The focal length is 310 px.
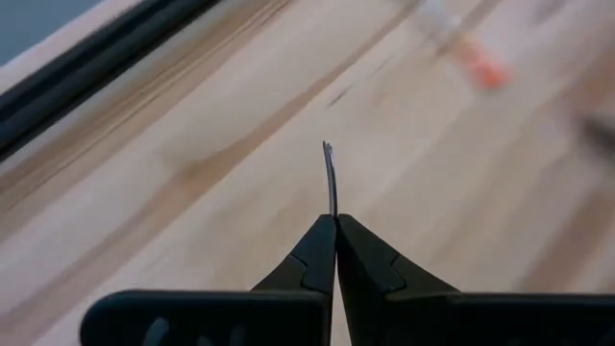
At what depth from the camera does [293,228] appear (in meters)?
0.216

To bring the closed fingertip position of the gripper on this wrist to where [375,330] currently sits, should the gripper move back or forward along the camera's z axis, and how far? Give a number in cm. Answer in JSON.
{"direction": "back", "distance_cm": 4.5}

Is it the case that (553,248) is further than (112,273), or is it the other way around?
(553,248)

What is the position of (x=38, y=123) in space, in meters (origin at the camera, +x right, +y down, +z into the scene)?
(-0.164, -0.032, 0.187)

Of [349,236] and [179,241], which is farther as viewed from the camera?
[179,241]

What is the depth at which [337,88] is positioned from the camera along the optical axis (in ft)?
0.759

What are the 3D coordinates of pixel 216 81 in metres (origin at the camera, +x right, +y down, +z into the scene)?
(-0.064, -0.065, 0.214)

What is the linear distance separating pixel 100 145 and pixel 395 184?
0.665ft

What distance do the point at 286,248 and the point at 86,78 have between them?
0.166 meters

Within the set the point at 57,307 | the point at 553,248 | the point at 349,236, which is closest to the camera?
the point at 349,236

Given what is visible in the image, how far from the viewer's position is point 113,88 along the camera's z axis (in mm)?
200

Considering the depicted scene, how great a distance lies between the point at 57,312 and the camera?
0.184m

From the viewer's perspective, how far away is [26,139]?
0.186 m

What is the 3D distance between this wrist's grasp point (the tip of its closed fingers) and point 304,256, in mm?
38

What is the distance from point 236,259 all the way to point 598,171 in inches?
12.50

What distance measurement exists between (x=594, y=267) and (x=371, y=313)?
0.308m

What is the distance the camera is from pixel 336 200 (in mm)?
222

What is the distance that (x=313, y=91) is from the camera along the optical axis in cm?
22.7

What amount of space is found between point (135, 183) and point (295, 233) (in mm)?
110

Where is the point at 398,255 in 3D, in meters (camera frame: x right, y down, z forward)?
(0.021, 0.019, 0.074)

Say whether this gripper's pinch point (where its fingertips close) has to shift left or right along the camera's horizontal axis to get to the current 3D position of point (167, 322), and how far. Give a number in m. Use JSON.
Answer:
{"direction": "left", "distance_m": 0.026}

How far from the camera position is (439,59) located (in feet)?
0.823

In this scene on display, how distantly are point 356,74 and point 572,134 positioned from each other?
0.203 metres

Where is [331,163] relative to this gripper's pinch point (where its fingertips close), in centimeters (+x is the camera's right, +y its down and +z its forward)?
(0.5, -2.8, 11.3)

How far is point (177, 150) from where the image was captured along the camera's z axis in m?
0.205

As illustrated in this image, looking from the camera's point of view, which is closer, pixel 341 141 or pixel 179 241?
pixel 179 241

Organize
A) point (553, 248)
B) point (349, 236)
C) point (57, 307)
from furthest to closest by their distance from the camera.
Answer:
1. point (553, 248)
2. point (57, 307)
3. point (349, 236)
